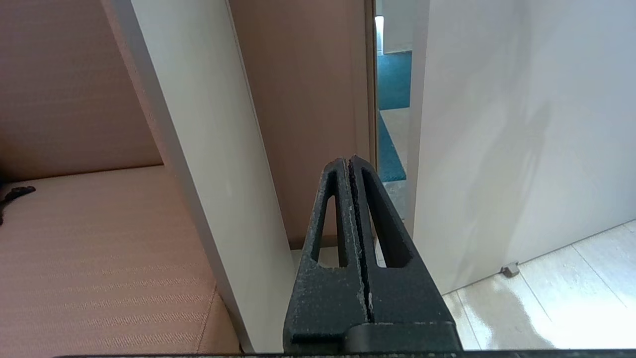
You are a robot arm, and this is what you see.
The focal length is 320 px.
Question: What depth would a depth sensor at the camera report for the surface at (372, 55) (cm)? Round it.
Answer: 72

Question: If I'm looking through this camera, how far away is the surface at (194, 58) (cm)? Round it.
Answer: 45

Question: What's the z-distance of the surface at (615, 242) from the camera (cm)? Round it.
Answer: 94

Question: please estimate depth for the surface at (280, 296)
Measure in cm. Round it.
Answer: 83

Question: What depth does the camera see the surface at (576, 332) at (cm)? Round it.
Answer: 78

Question: Quick one: depth of the surface at (442, 258) (cm)? Round it.
Answer: 81

